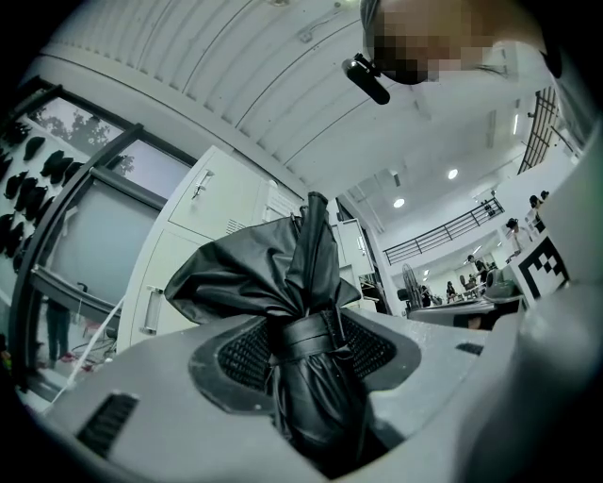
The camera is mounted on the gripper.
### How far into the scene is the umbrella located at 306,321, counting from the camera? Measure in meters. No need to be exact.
Approx. 0.08 m.

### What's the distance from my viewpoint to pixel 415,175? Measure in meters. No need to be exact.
Approx. 3.88 m.

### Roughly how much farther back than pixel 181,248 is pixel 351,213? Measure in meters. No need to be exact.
Approx. 4.80 m.

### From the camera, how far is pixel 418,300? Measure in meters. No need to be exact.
Approx. 1.43 m.

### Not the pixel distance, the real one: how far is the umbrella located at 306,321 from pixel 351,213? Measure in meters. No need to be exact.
Approx. 5.47 m.

